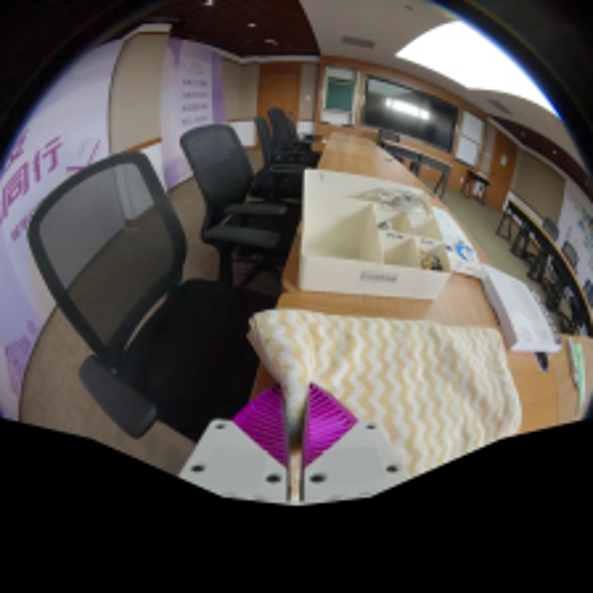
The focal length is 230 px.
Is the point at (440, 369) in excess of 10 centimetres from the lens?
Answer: Yep.
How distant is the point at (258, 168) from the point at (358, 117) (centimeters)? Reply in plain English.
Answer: distance from the point at (358, 117) to the point at (258, 168) is roughly 260.3 centimetres
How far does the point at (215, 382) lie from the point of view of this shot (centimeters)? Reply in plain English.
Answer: Measured from the camera, the point at (215, 382) is 51.3 centimetres away.
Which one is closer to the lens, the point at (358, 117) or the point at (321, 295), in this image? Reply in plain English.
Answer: Of the point at (358, 117) and the point at (321, 295), the one in front from the camera's view is the point at (321, 295).
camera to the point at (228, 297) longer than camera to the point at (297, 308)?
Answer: Yep.
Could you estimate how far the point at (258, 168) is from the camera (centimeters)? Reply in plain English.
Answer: The point at (258, 168) sits 341.4 centimetres from the camera.
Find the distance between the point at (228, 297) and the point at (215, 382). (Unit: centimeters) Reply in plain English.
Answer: The straight-line distance between the point at (228, 297) and the point at (215, 382) is 28.8 centimetres.
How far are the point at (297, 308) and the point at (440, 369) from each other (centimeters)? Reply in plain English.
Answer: Between the point at (297, 308) and the point at (440, 369), the distance is 18.2 centimetres.
